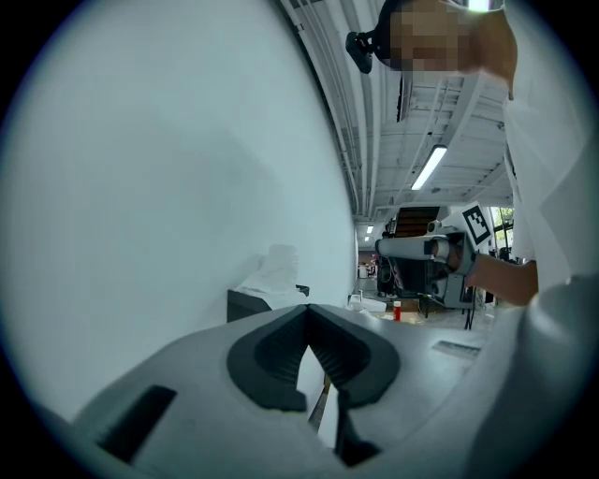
The image puts the point at (300, 214) at a depth of 0.59 m.
The camera is separated from the point at (305, 193) by 0.64 m.
Looking at the point at (432, 210) and the point at (338, 282), the camera sits closer to the point at (338, 282).
The distance between the camera and the point at (365, 147) comes out to 1.54 m.
